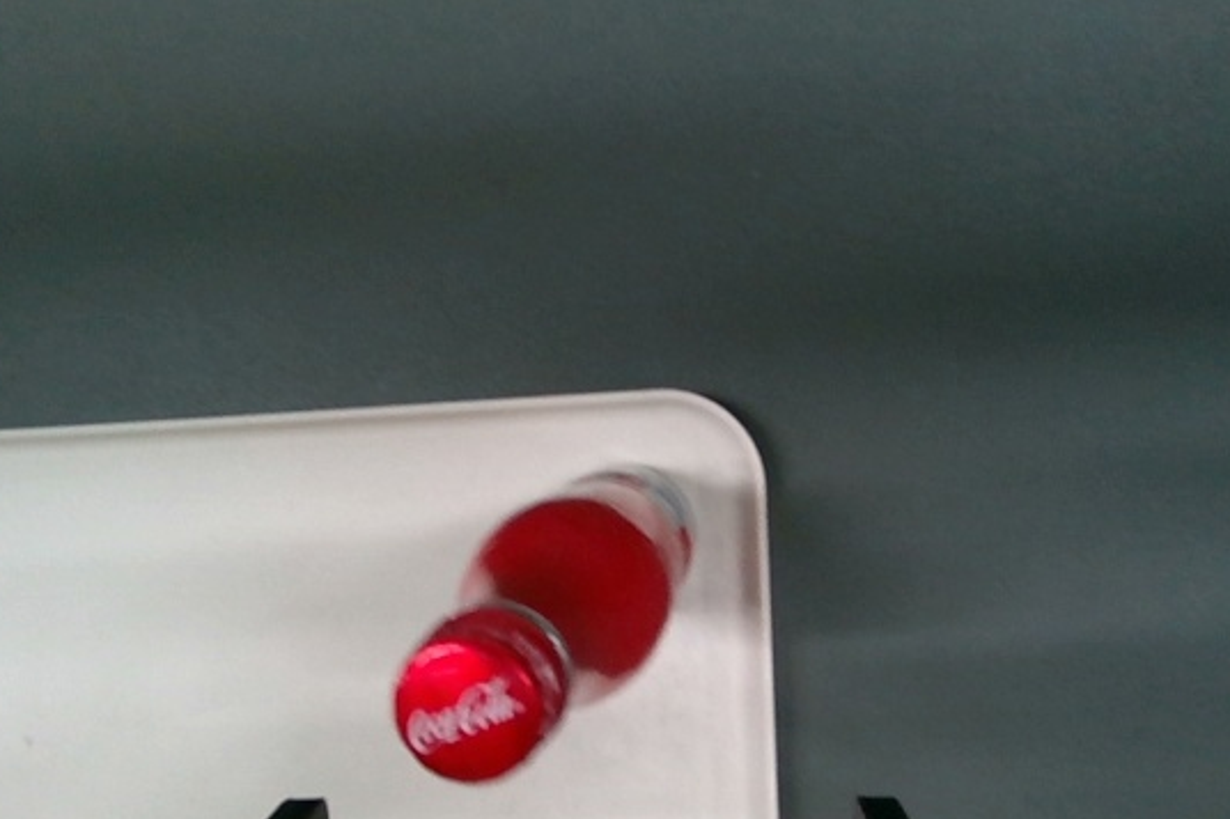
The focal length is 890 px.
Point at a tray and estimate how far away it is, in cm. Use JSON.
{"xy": [159, 620], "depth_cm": 34.8}
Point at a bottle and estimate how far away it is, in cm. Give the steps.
Location: (572, 581)
Edges: (478, 553), (614, 690)
Apparent size = sqrt((614 - 478)^2 + (690 - 553)^2) = 193 px
Real size: about 4.5 cm
Depth = focal length * real size / apparent size = 890 * 4.5 / 193 = 20.8 cm
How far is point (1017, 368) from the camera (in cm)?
30.6
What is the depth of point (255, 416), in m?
0.334
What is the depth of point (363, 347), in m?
0.327
